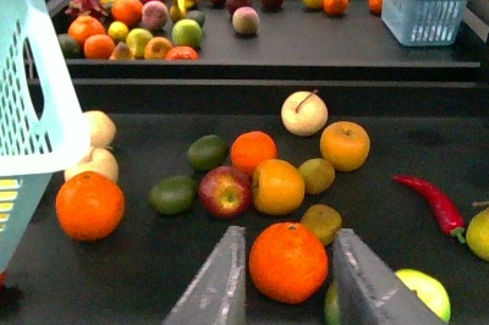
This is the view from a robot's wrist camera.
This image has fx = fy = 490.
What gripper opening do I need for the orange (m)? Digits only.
0.098
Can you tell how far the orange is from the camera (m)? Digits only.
0.573
